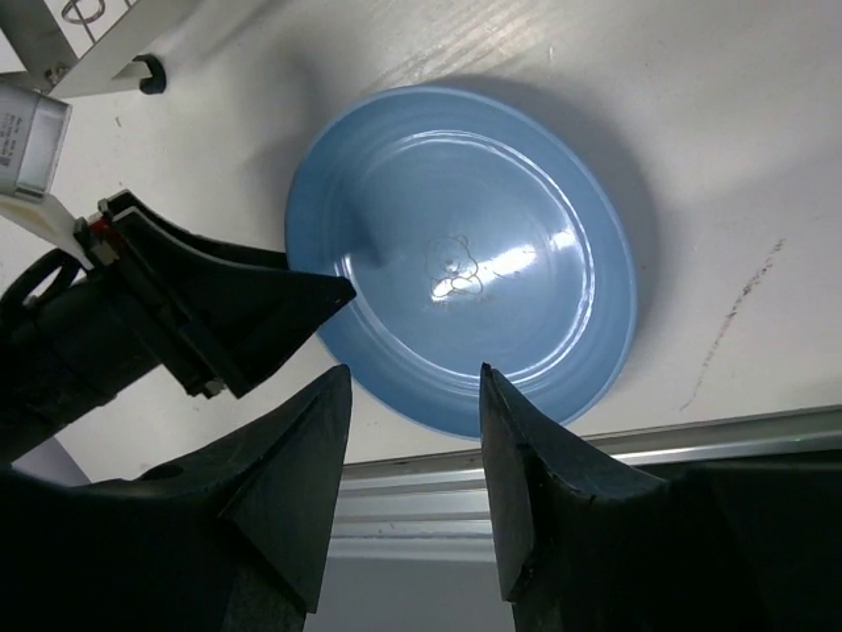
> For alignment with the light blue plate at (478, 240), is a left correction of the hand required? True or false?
False.
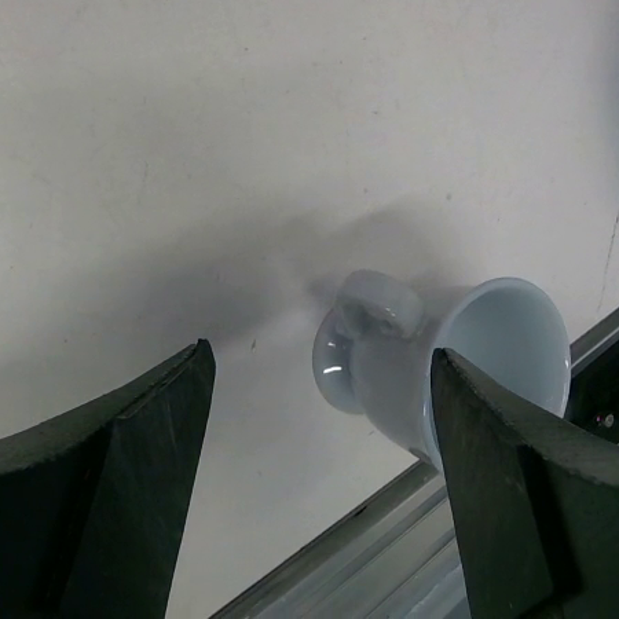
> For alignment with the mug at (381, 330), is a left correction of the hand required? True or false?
False.
